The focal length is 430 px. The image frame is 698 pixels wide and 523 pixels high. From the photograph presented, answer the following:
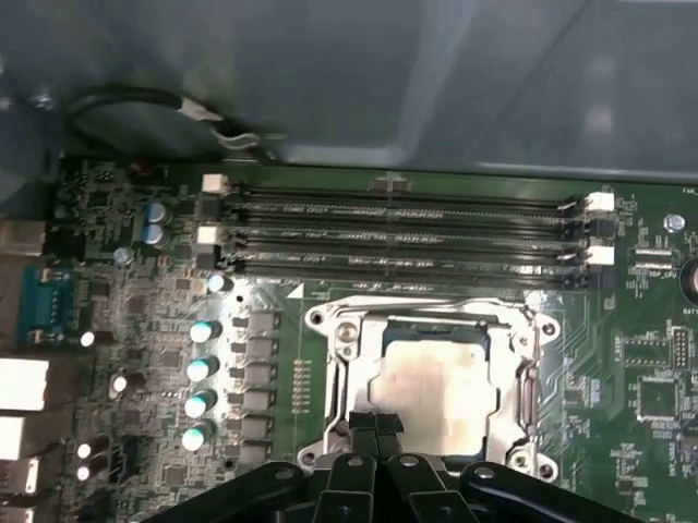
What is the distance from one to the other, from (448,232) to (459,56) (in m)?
0.085

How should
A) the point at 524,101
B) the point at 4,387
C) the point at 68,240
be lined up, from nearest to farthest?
the point at 524,101, the point at 4,387, the point at 68,240

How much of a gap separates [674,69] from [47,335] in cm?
22.7

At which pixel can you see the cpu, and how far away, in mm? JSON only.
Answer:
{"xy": [436, 384], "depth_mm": 168}

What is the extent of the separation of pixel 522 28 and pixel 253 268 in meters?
0.127

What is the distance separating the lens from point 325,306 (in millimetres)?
177

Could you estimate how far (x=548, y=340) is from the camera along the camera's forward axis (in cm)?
17.6

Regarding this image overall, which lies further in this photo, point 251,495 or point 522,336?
point 522,336

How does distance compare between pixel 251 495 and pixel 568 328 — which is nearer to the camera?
pixel 251 495

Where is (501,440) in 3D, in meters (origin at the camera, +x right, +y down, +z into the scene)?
(0.059, 0.068, 0.167)

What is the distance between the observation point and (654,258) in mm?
179

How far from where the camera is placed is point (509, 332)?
17.2 centimetres

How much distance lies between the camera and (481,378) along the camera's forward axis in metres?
0.168

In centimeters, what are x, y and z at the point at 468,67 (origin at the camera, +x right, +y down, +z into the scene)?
(3.0, -5.0, 10.8)

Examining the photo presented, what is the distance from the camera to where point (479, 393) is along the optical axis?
6.60 inches

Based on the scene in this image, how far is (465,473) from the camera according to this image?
11.0cm

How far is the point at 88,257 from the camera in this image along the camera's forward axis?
0.596ft

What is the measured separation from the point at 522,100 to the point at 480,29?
0.037 metres
